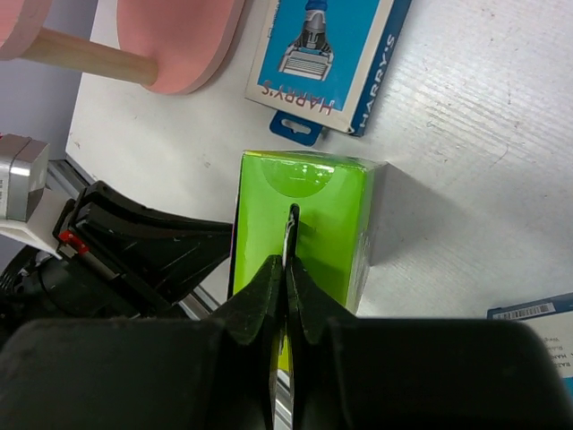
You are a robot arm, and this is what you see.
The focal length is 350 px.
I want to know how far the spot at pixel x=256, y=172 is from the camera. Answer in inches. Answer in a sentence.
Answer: The camera is separated from the spot at pixel x=256, y=172 by 6.0 inches.
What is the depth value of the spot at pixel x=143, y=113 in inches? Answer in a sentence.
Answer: The camera sees the spot at pixel x=143, y=113 at a depth of 18.1 inches.
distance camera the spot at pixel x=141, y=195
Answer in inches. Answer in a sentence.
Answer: Relative to the camera, the spot at pixel x=141, y=195 sits at a depth of 18.9 inches.
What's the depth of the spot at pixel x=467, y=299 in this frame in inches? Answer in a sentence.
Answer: From the viewpoint of this photo, the spot at pixel x=467, y=299 is 11.0 inches away.
